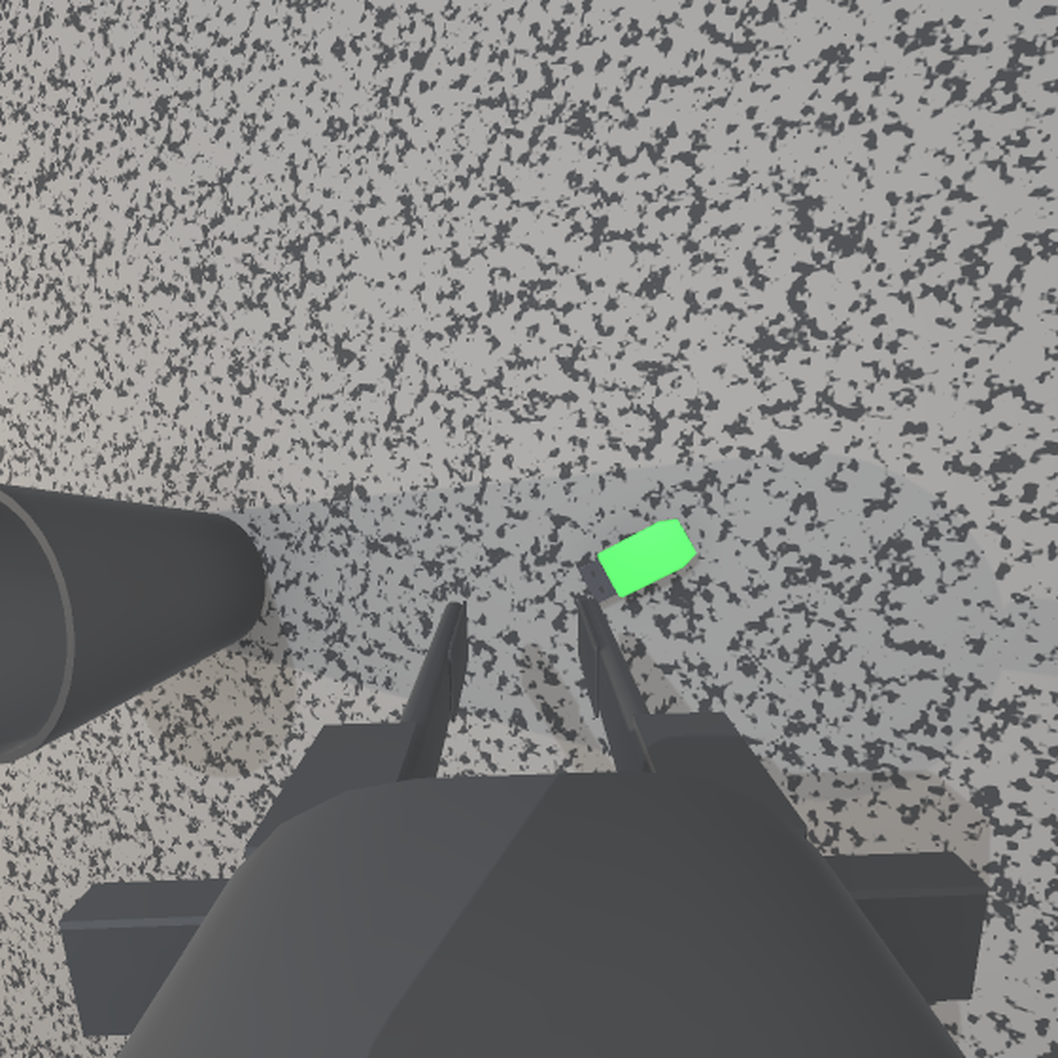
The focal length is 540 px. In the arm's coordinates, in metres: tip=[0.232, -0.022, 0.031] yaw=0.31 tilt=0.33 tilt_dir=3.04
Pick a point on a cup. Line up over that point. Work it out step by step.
Cup: at (116, 601)
Spot straight below the gripper: (558, 598)
Gap right in the picture ≈ -0.123 m
Gap up in the picture ≈ 0.010 m
Picture right, in the arm's axes = (cos(yaw), sin(yaw)) = (cos(0.31), sin(0.31)) = (0.952, 0.305)
Picture up, in the arm's axes = (-sin(yaw), cos(yaw)) = (-0.305, 0.952)
Move = gap right × picture right + gap up × picture up = -0.123 × (0.952, 0.305) + 0.010 × (-0.305, 0.952) = (-0.120, -0.028) m
New position = tip + move = (0.232, -0.022) + (-0.120, -0.028) = (0.112, -0.050) m
Distance to move = √((-0.120)² + (-0.028)²) = 0.123 m
Lined up to begin with (within 0.02 m)? 0.123 ≥ 0.02, so no
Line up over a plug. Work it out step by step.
Plug: at (639, 560)
Spot straight below the gripper: (558, 598)
Gap right in the picture ≈ 0.031 m
Gap up in the picture ≈ 0.016 m
Picture right, in the arm's axes = (cos(yaw), sin(yaw)) = (cos(0.31), sin(0.31)) = (0.952, 0.305)
Picture up, in the arm's axes = (-sin(yaw), cos(yaw)) = (-0.305, 0.952)
Move = gap right × picture right + gap up × picture up = 0.031 × (0.952, 0.305) + 0.016 × (-0.305, 0.952) = (0.025, 0.025) m
New position = tip + move = (0.232, -0.022) + (0.025, 0.025) = (0.257, 0.003) m
Distance to move = √(0.025² + 0.025²) = 0.035 m
Lined up to begin with (within 0.02 m)? 0.035 ≥ 0.02, so no
